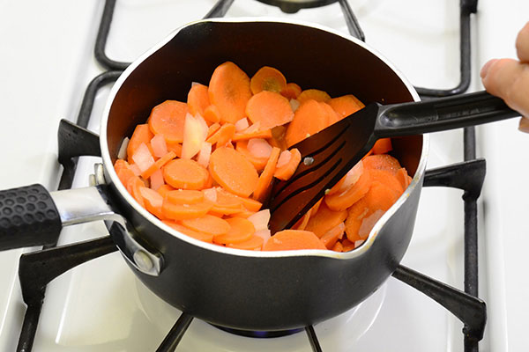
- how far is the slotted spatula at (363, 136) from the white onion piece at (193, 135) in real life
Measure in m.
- 0.112 m
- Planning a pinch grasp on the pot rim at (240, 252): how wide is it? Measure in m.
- 0.157 m
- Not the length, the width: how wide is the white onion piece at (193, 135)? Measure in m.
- 0.013 m
